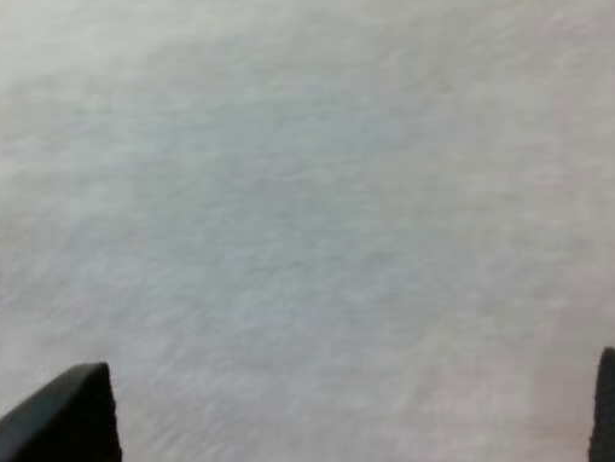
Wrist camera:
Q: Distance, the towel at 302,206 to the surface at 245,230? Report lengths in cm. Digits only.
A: 4.2
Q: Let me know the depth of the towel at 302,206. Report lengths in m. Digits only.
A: 0.474
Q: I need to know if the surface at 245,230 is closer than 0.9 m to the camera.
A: Yes
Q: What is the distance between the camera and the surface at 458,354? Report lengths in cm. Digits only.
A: 39.2
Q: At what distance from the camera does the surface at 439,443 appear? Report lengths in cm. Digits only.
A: 37.8
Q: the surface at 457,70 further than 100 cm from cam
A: No
